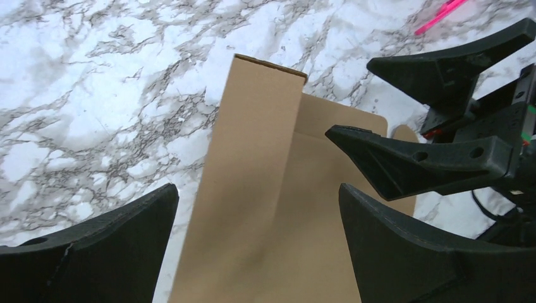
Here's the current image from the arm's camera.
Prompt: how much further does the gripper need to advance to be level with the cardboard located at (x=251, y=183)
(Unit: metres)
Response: 0.035m

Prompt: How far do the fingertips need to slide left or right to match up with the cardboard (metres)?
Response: 0.007m to the left

